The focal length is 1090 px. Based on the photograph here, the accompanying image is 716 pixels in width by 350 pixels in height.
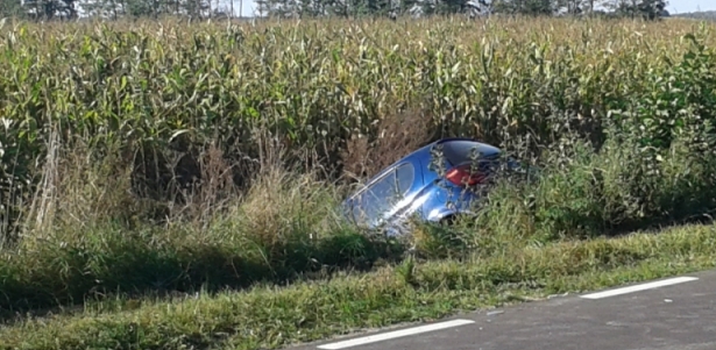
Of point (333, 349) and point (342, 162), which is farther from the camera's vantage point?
point (342, 162)

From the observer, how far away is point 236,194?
11.4 m

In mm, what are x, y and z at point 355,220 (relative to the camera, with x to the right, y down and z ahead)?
(-23, 459, 11038)

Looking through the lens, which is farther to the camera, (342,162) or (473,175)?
(342,162)

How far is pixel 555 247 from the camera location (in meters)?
10.4

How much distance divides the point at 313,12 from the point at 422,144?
15.4 metres

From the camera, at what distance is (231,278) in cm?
977

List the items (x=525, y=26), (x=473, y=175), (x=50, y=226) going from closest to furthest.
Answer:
(x=50, y=226) → (x=473, y=175) → (x=525, y=26)

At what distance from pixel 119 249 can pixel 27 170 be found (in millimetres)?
1837

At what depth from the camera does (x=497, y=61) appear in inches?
634

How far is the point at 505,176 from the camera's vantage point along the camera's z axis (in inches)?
459

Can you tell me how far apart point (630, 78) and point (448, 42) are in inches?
113

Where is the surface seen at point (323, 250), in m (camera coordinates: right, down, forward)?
(-0.33, 0.72, 10.36)

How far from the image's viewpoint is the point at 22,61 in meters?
13.3

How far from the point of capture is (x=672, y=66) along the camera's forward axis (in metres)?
14.6

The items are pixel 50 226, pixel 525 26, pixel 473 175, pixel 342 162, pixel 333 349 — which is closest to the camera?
pixel 333 349

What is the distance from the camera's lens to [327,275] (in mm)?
9883

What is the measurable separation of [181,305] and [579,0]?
36.2m

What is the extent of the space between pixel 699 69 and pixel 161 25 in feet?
26.1

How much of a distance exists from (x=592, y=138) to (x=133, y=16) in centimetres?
824

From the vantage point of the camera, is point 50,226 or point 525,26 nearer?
point 50,226

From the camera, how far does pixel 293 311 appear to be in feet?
26.9

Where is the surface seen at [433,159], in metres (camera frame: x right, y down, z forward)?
(0.80, -0.16, 11.47)
